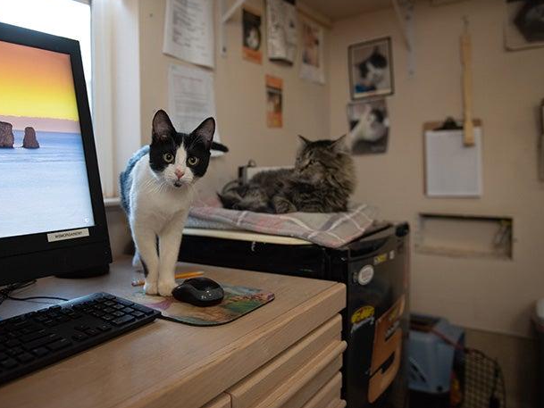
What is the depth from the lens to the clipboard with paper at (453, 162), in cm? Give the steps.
Edge pixels: (451, 117), (451, 197)
Real size across the view ≈ 39.6 cm
Size in pixels = 197 - 117 = 80 px
Focal length ≈ 390 px
Distance = focal length × real size / size in pixels = 390 × 39.6 / 80 = 193.1 cm
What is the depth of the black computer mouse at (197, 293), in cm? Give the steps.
Edge pixels: (177, 285), (223, 298)
Real size across the view ≈ 9.0 cm
Size in pixels = √((223 - 177)² + (298 - 285)²) = 48 px
Distance = focal length × real size / size in pixels = 390 × 9.0 / 48 = 73.1 cm
